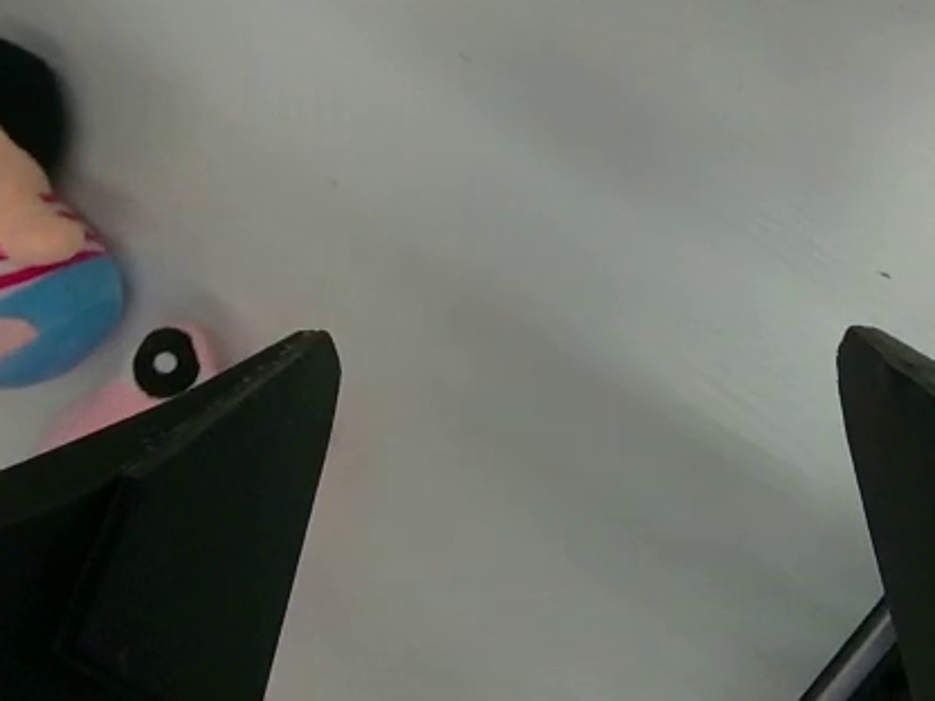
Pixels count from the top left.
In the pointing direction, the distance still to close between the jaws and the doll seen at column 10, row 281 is 0.142 metres.
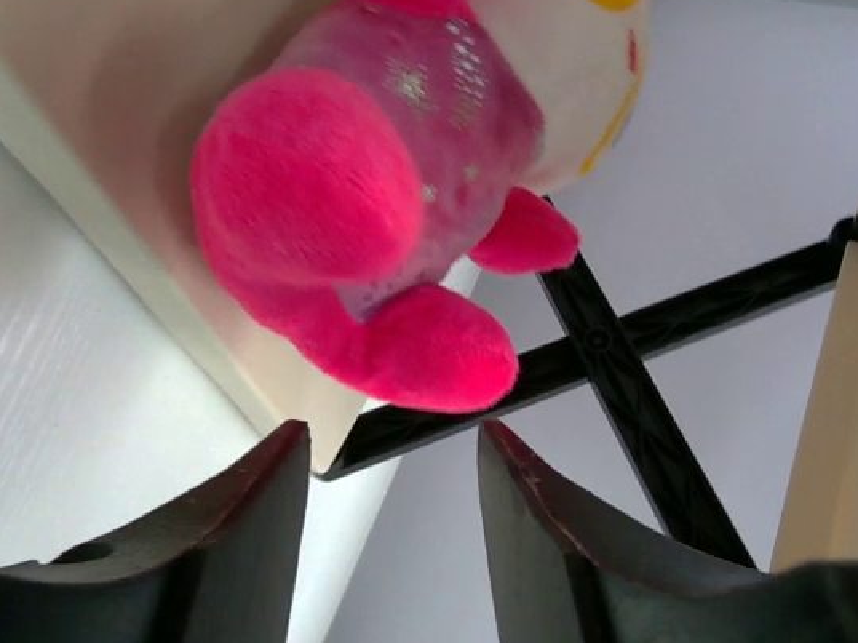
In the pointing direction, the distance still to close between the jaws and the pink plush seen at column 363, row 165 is 0.006 metres.
